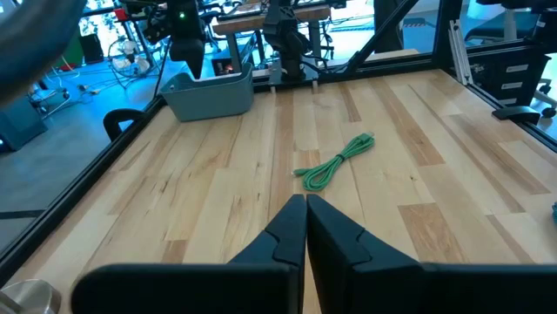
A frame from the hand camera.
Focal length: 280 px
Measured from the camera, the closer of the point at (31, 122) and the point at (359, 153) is the point at (359, 153).
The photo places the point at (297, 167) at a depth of 0.46 metres.
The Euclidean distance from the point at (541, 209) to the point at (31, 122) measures 4.36 metres.
